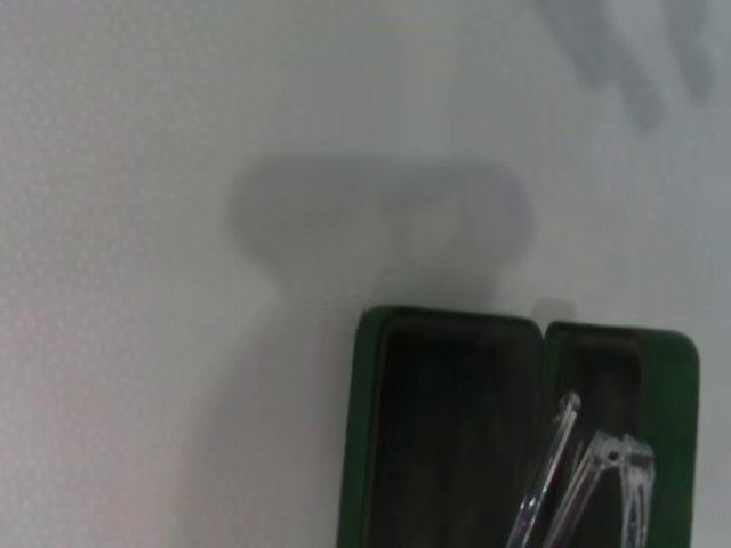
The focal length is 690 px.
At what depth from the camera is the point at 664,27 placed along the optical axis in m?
0.294

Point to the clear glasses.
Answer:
(588, 480)

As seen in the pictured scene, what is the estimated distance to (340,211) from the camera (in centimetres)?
22.6

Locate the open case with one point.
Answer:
[447,434]

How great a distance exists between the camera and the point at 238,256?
8.28 inches

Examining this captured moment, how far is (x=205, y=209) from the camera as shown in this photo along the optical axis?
20.5 cm

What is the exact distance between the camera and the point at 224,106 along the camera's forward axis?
20.8cm

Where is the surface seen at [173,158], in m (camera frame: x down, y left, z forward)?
(-0.034, 0.058, 0.201)

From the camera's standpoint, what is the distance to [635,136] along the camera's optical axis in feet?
0.943

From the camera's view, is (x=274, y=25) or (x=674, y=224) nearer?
(x=274, y=25)

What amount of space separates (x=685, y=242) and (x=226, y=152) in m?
0.203

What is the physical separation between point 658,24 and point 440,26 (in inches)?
4.32

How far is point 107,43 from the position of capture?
0.192m

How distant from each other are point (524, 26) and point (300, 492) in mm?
185

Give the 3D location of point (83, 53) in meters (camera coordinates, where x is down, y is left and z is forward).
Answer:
(-0.061, 0.078, 0.190)

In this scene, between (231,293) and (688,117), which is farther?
(688,117)

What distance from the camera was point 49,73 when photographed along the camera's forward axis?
7.30 inches

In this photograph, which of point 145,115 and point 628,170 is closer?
point 145,115

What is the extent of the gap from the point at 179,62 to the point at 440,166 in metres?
0.093
